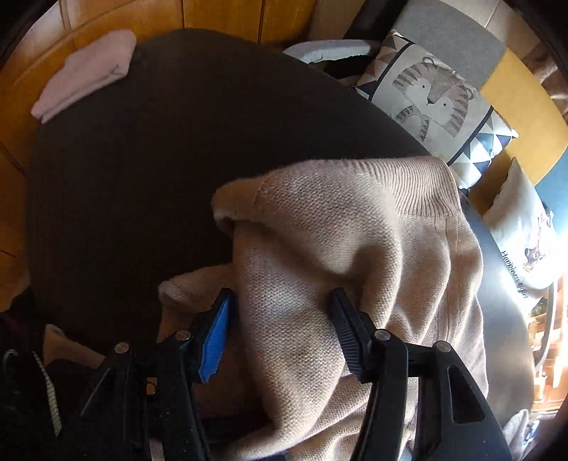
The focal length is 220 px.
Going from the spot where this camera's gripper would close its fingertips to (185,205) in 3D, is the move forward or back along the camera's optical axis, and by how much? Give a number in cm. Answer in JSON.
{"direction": "forward", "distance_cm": 5.1}

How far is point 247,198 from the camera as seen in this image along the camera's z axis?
0.364 ft

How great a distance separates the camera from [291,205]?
0.347ft

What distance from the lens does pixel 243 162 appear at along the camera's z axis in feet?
0.667

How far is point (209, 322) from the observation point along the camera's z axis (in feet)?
0.289

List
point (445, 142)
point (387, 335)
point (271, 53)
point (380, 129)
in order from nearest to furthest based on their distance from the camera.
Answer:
point (387, 335)
point (380, 129)
point (271, 53)
point (445, 142)

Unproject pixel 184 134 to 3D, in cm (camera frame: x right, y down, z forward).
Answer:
(-10.8, -11.6, 21.0)

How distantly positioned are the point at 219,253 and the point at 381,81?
0.686m

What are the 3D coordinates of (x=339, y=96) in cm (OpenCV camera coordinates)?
(9.0, -21.2, 27.1)

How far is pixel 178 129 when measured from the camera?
0.213 meters

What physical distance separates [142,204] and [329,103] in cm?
26.8

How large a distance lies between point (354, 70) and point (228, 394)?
926 millimetres

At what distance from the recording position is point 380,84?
0.498 m

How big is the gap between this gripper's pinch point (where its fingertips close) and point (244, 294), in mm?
30

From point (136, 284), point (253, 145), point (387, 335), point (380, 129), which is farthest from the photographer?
point (380, 129)

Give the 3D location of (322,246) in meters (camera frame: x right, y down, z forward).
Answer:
(0.021, 0.005, 0.108)

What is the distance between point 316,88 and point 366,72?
1.525ft

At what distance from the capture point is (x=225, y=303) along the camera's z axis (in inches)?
4.09

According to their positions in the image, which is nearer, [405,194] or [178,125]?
[405,194]

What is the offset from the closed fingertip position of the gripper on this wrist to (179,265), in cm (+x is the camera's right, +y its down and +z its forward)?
(-8.1, -1.4, 3.3)

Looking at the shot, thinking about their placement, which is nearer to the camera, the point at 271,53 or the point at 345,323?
the point at 345,323

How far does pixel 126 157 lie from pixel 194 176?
101 millimetres

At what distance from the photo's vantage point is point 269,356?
0.094 meters

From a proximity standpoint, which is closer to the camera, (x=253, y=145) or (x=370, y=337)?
(x=370, y=337)

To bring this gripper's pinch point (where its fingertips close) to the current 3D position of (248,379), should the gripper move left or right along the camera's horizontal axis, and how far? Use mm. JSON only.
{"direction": "left", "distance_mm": 21}

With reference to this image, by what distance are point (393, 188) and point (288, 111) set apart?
16.9cm

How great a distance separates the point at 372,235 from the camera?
11.0 cm
